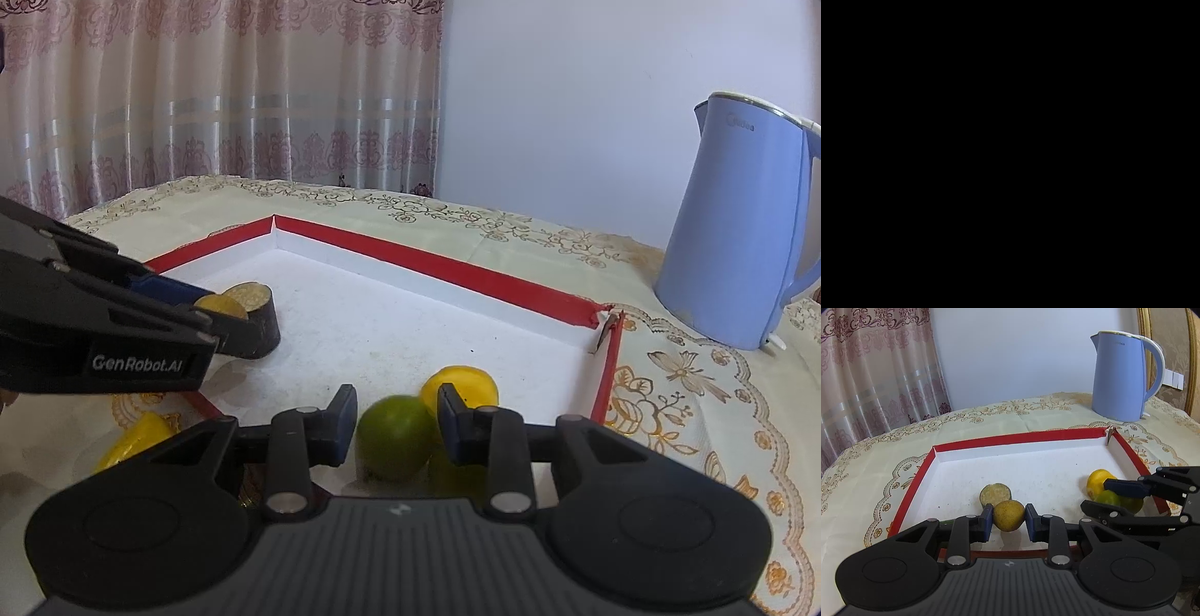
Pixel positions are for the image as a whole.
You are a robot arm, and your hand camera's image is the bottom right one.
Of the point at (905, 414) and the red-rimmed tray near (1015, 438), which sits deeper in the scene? The point at (905, 414)
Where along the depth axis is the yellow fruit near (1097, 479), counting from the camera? 20.0 cm
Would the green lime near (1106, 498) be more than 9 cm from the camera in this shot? Yes
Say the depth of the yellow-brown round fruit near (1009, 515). 13.3 cm
